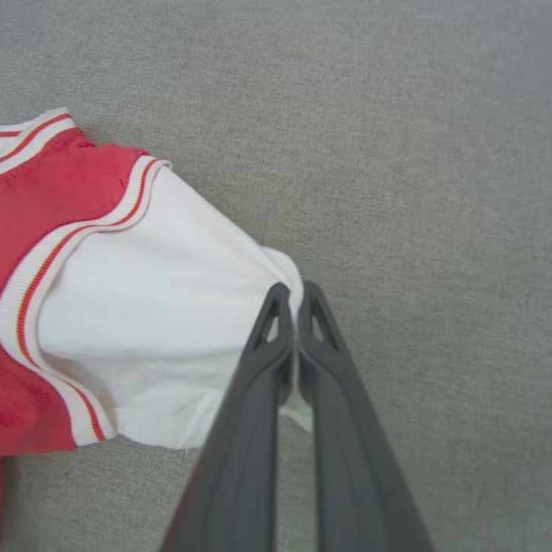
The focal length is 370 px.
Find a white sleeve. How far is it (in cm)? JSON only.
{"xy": [154, 300], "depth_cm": 13.3}
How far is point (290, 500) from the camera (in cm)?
16.6
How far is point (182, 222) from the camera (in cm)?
14.7
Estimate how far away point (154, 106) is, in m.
0.225
